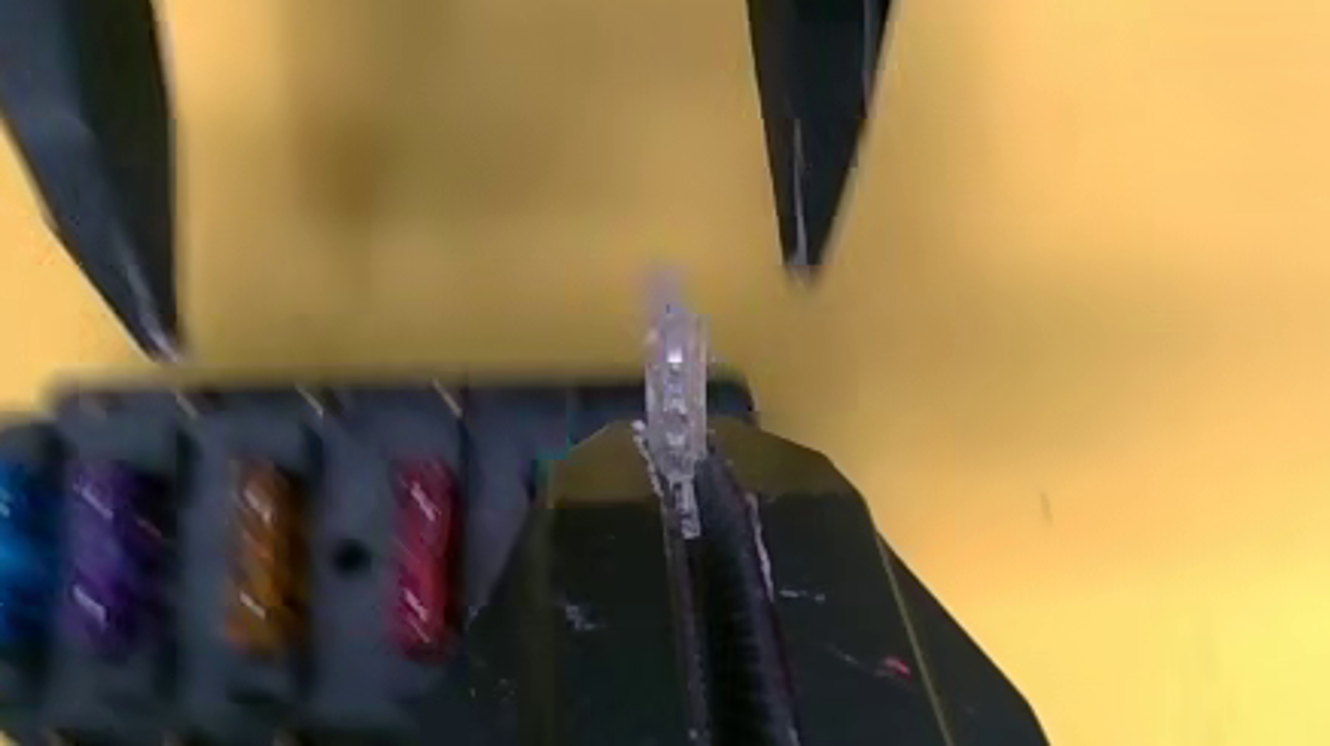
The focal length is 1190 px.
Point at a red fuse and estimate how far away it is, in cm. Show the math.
Position in the image: (427, 485)
Edges: (424, 461), (424, 656)
Span in the image = 656 − 461 = 195 px
Actual span ≈ 2.3 cm
Depth = focal length × actual span / span in the image = 1190 × 2.3 / 195 = 14.0 cm
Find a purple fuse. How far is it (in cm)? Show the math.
Position in the image: (117, 500)
Edges: (115, 653), (120, 461)
Span in the image = √((120 − 115)² + (653 − 461)²) = 192 px
Actual span ≈ 2.3 cm
Depth = focal length × actual span / span in the image = 1190 × 2.3 / 192 = 14.3 cm
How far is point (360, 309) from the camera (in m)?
0.175
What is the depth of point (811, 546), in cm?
7.3
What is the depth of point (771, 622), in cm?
6.8
